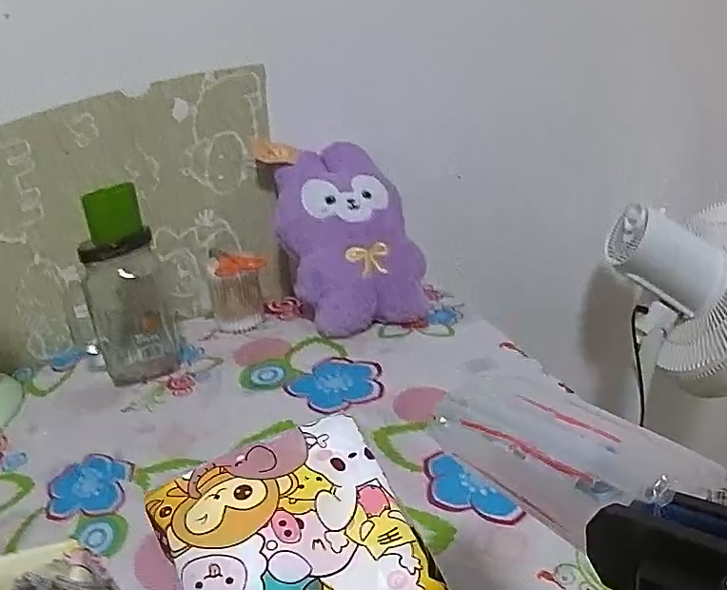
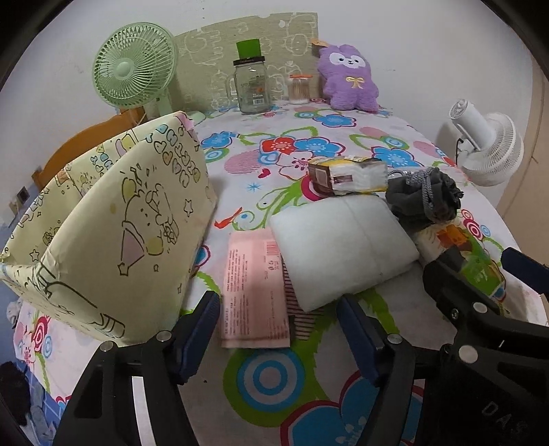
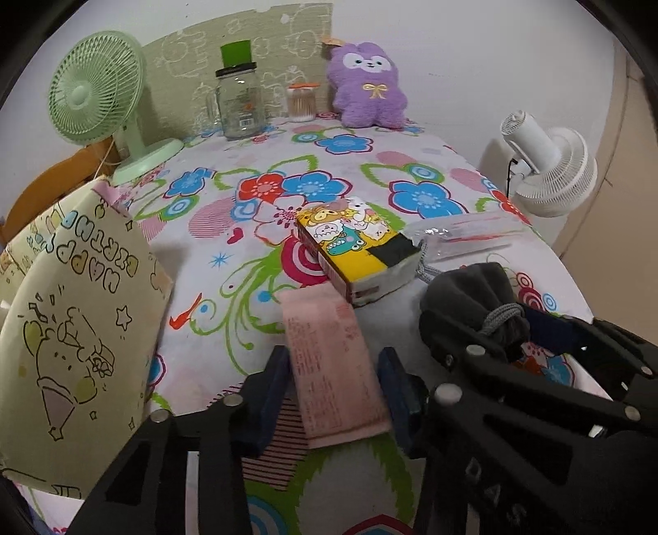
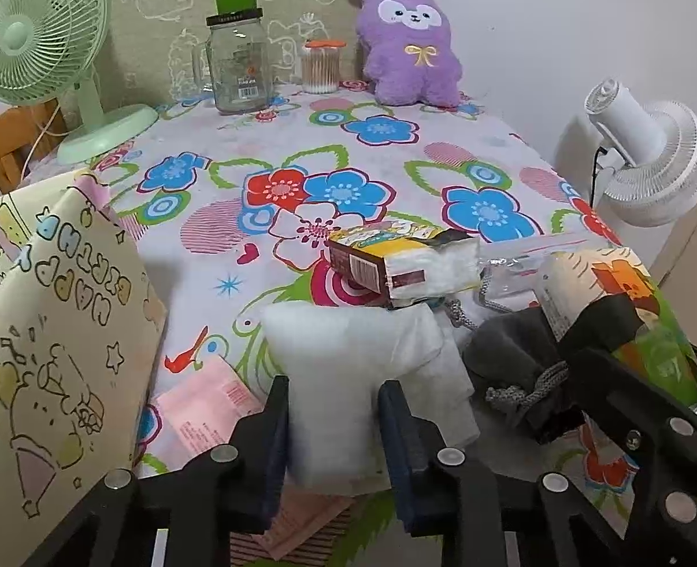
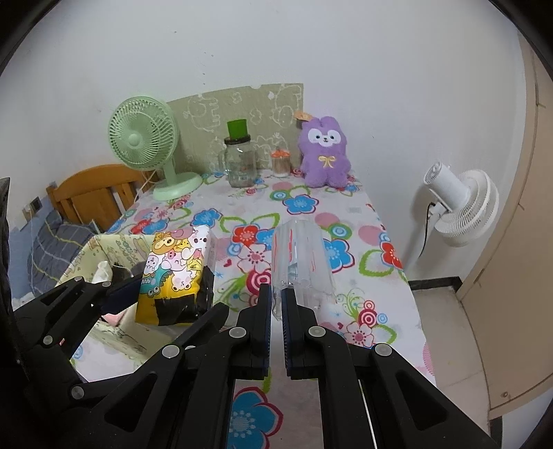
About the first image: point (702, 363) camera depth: 67 centimetres
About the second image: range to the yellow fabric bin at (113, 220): 7 centimetres
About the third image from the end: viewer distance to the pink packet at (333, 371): 12 centimetres
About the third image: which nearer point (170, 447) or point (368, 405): point (170, 447)
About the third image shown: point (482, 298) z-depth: 10 centimetres
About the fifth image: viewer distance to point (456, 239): 48 centimetres
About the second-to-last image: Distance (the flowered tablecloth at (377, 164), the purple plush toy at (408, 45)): 23 centimetres
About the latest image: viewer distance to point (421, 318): 93 centimetres
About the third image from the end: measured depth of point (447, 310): 11 centimetres
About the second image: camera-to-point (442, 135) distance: 53 centimetres
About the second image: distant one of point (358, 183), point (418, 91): point (418, 91)
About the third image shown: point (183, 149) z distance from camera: 39 centimetres
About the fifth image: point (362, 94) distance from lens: 50 centimetres
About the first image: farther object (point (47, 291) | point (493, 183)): point (493, 183)
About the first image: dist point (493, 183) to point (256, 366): 41 centimetres
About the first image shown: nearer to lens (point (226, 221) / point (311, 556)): point (311, 556)
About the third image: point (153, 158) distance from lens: 34 centimetres
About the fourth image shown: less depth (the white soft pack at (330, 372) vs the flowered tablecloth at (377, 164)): the white soft pack
